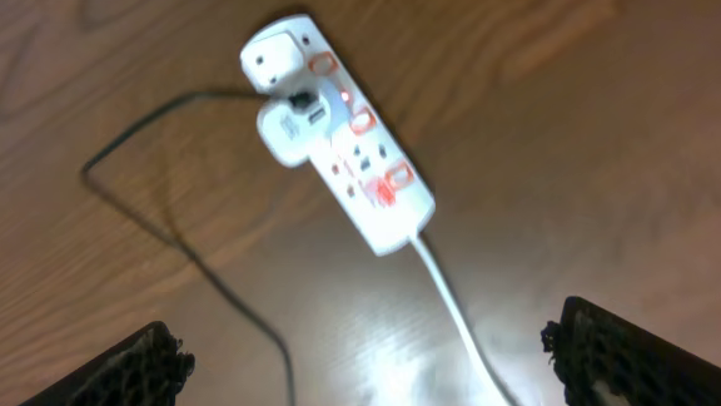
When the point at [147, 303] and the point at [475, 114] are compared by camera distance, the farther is the point at [147, 303].
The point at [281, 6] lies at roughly 34.5 centimeters from the camera.
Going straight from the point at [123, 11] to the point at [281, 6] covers 14.8 centimeters.
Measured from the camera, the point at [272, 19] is 34.7 centimeters away.
